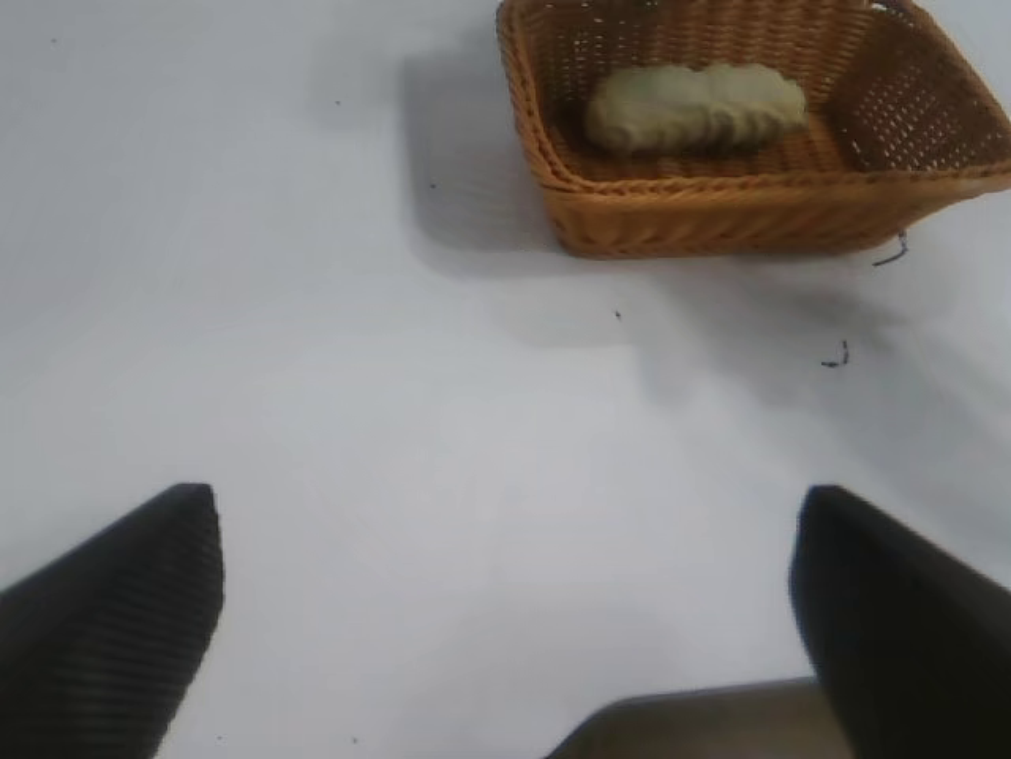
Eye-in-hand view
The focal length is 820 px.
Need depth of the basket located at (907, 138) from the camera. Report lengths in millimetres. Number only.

481

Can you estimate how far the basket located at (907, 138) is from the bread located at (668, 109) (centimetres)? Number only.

14.5

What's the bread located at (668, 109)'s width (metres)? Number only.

0.043

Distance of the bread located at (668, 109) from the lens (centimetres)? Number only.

46.1

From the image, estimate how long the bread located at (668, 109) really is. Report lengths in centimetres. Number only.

13.0

